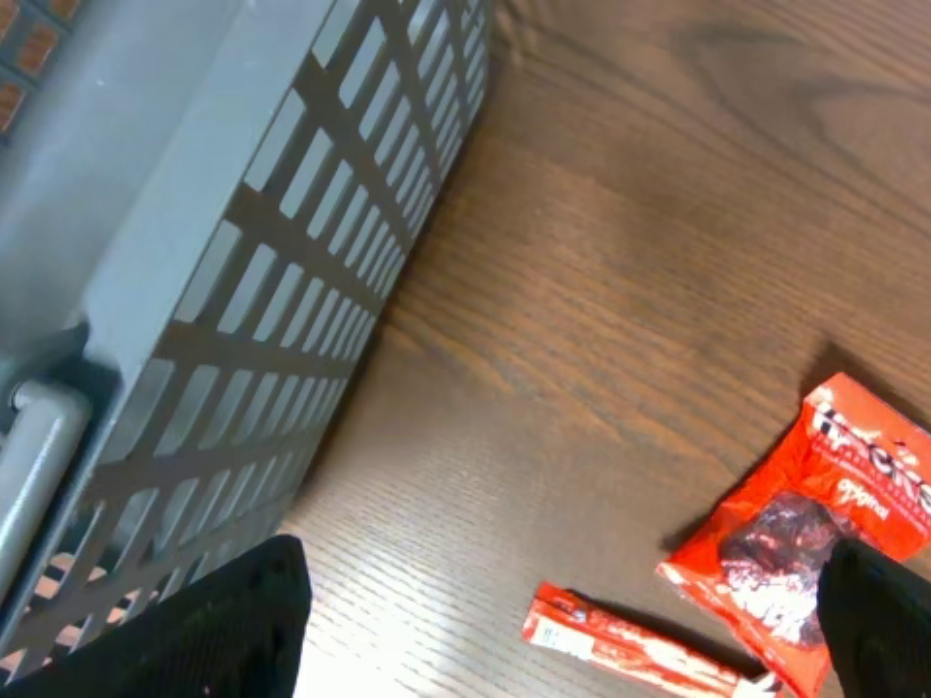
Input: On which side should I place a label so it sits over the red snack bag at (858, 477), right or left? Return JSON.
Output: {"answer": "right"}
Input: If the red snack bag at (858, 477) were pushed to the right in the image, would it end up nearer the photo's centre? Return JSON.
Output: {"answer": "no"}
